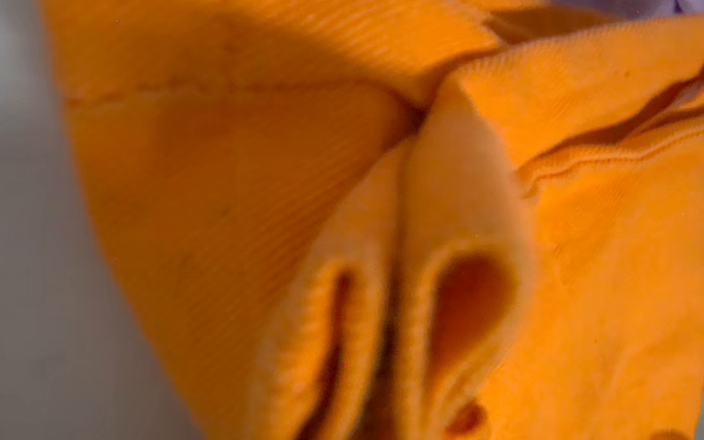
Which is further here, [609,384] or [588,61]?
[609,384]

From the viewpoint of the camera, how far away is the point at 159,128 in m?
0.063

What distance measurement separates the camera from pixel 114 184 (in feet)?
0.199

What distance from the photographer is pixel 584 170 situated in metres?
0.125

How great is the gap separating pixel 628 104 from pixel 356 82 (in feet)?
0.339

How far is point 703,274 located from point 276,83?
0.211 meters

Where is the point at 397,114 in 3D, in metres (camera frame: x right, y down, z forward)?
(0.008, -0.018, 0.080)

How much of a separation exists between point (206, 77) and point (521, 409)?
0.108 meters

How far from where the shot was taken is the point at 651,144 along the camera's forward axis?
0.474 ft

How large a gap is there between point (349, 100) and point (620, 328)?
136 mm

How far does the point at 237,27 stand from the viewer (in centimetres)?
6.5

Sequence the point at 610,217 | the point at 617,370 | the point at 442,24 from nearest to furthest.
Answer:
the point at 442,24, the point at 610,217, the point at 617,370

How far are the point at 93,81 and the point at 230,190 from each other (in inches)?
0.88

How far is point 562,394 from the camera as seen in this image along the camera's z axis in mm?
130

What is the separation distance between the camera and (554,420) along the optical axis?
0.128 meters

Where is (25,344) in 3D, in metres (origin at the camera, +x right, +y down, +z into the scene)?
(-0.045, 0.016, 0.057)

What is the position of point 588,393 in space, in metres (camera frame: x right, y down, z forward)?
(0.082, 0.056, 0.143)

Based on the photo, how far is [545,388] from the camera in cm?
12.3

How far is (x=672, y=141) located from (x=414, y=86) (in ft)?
0.401

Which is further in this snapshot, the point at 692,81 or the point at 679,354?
the point at 679,354

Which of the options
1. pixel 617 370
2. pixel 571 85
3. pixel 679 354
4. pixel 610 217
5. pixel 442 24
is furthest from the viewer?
pixel 679 354

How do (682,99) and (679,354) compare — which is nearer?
(682,99)

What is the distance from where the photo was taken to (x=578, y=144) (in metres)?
0.126
